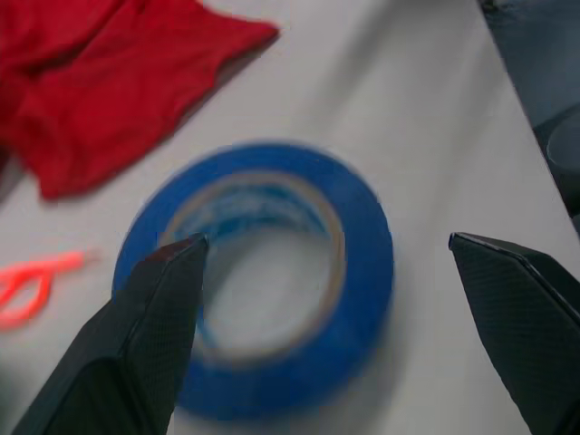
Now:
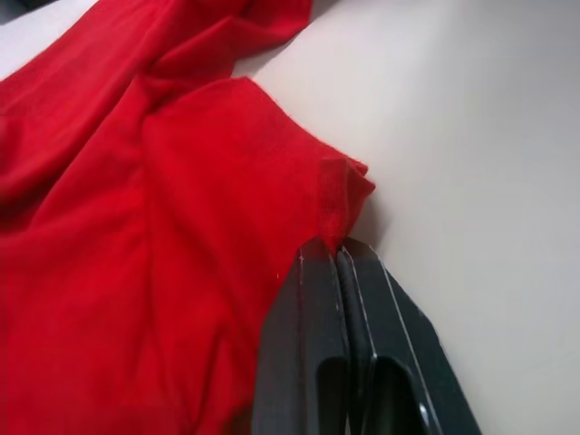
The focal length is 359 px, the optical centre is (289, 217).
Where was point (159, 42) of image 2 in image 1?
out of view
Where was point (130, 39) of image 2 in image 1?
out of view
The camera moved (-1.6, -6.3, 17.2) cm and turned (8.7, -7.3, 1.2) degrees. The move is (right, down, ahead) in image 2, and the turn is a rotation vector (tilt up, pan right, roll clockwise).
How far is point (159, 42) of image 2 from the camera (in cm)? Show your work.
Same point in image 1: out of view, so can't triangulate
Depth: about 19.5 cm
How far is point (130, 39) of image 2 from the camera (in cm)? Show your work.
Same point in image 1: out of view, so can't triangulate
Depth: about 22.9 cm
